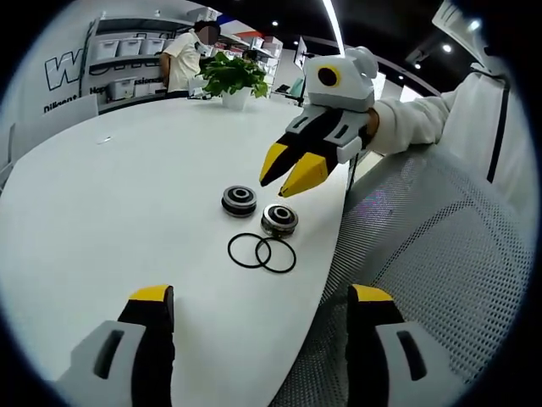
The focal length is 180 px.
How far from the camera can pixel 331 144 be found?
0.502 feet

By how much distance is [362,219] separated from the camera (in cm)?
26.9

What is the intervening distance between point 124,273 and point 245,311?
0.386ft

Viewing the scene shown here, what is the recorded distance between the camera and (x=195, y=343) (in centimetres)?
9.6

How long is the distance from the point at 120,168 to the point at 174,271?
0.802ft

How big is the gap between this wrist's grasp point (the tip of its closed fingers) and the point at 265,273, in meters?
0.047

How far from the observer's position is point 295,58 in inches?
57.98

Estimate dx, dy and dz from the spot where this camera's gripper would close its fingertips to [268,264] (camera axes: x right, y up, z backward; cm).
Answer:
(-0.2, 0.2, -5.5)

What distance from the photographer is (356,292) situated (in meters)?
0.092

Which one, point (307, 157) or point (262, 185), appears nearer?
point (307, 157)

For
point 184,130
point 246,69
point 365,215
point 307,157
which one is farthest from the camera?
point 246,69

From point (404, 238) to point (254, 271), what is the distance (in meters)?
0.174

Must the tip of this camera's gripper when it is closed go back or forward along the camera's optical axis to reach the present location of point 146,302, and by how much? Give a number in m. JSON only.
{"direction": "back", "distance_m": 0.045}

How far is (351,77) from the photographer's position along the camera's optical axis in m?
0.130

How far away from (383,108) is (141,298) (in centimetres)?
33.4

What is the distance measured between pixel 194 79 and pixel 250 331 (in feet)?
4.914

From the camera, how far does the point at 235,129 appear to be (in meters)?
0.501

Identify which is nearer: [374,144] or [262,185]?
[262,185]

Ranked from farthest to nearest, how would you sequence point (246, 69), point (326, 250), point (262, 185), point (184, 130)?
point (246, 69)
point (184, 130)
point (326, 250)
point (262, 185)

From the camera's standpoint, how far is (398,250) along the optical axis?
16.2 cm

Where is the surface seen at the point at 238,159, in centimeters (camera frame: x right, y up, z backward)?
(-5.7, 9.1, -33.4)

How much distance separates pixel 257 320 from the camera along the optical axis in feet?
0.406

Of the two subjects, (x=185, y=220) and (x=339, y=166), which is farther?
(x=339, y=166)

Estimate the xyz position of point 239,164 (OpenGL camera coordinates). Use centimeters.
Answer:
(-5.2, 7.7, -31.8)

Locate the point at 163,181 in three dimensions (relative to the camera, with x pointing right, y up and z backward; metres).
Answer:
(-0.156, 0.038, -0.235)

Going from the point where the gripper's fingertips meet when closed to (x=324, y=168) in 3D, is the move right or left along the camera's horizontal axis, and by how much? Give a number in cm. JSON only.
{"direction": "right", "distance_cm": 4.7}

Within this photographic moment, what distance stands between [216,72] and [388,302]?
95.3 cm
